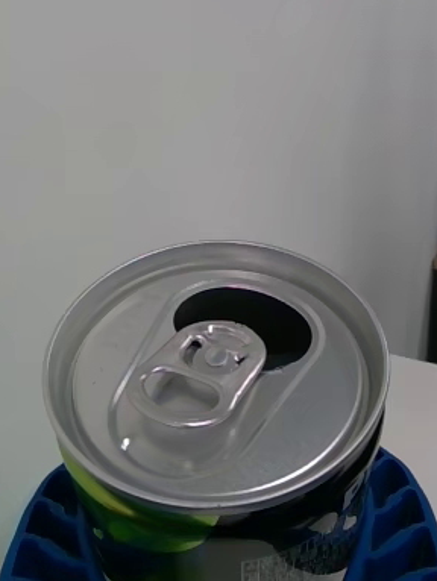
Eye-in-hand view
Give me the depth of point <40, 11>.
14.8 inches
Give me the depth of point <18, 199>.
15.5 inches
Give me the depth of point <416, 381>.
30.1 inches
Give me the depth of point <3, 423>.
16.6 inches
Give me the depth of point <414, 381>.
30.1 inches
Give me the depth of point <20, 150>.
15.2 inches
